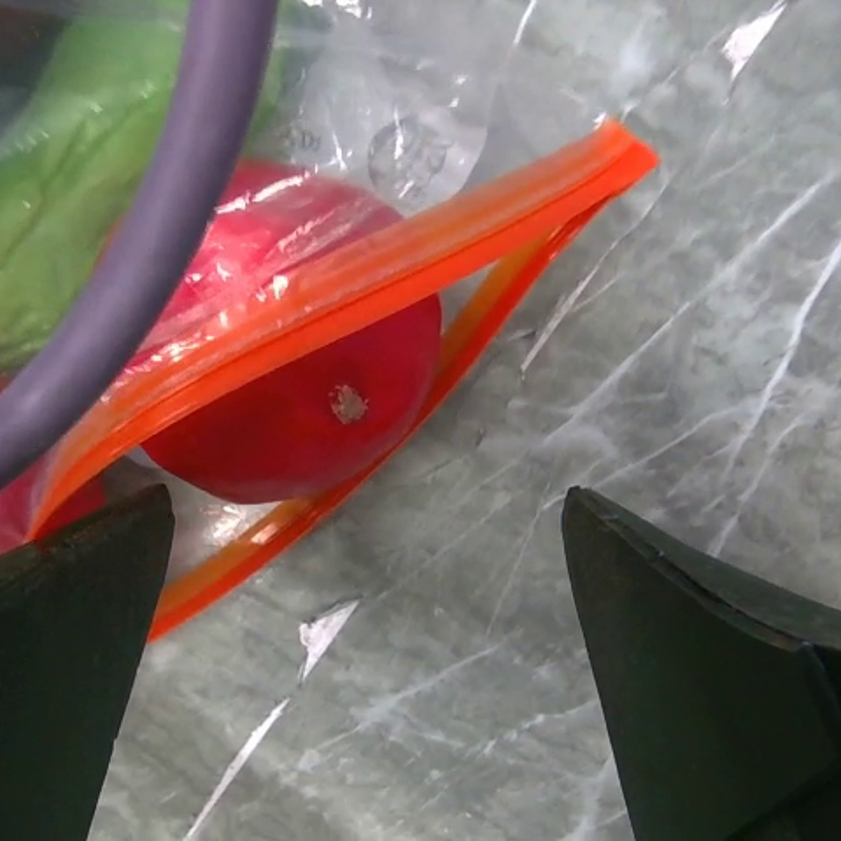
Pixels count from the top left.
Would the green fruit located at (34, 237) have to move rightward in the image to sit directly above or below the red fruit located at (289, 412)?
yes
If this photo were rotated 90 degrees clockwise, would the red fruit located at (289, 412) be below or above the green fruit located at (34, 237)?
below
